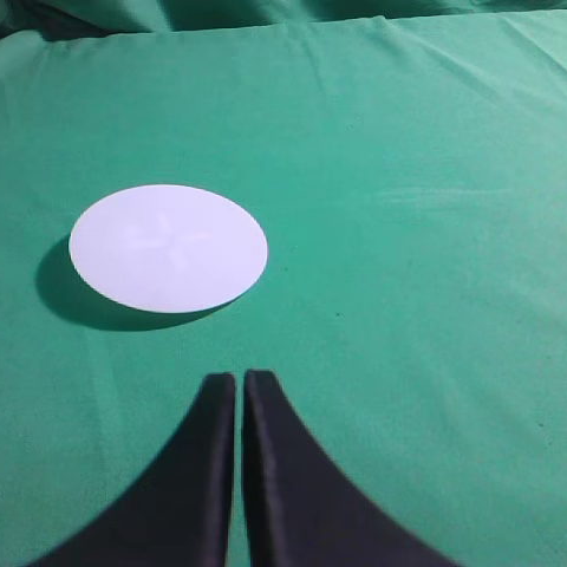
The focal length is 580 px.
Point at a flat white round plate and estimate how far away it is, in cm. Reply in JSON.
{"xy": [169, 248], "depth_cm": 34.2}
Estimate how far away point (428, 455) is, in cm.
24.2
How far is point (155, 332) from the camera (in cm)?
30.0
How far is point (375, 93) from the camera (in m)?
0.515
